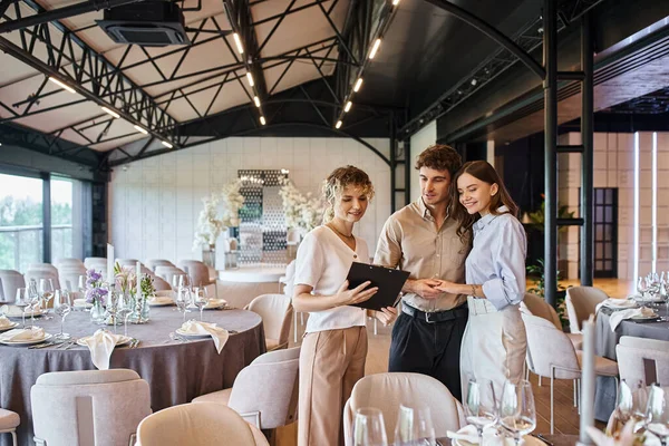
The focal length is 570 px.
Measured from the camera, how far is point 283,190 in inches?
498

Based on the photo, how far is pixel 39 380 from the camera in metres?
2.74

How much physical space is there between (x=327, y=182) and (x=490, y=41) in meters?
6.93

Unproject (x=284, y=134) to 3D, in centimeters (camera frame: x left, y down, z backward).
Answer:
(144, -256, -1661)

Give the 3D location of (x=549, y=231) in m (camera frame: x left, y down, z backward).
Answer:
(-2.32, 0.09, -6.19)

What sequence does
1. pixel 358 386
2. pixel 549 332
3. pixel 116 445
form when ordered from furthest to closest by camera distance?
pixel 549 332
pixel 116 445
pixel 358 386

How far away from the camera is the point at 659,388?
1.74m

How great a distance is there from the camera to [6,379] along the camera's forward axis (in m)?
3.50

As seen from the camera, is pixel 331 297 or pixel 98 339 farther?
pixel 98 339

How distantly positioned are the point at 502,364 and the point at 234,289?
35.9 feet

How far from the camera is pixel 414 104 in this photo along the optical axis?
49.0 feet

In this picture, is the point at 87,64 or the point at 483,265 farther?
the point at 87,64

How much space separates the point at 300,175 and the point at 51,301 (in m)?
11.4

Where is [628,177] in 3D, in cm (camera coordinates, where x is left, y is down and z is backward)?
(-779, -120, -1521)

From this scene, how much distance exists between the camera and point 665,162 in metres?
14.8

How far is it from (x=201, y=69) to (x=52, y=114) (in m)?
2.93

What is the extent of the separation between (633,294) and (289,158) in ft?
39.6

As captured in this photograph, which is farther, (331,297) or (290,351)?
(290,351)

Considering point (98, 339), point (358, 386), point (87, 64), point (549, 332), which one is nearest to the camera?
point (358, 386)

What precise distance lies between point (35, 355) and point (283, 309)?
7.62ft

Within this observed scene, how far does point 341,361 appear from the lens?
268 cm

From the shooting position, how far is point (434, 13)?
8.05 m

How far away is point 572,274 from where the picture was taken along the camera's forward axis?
1540 centimetres
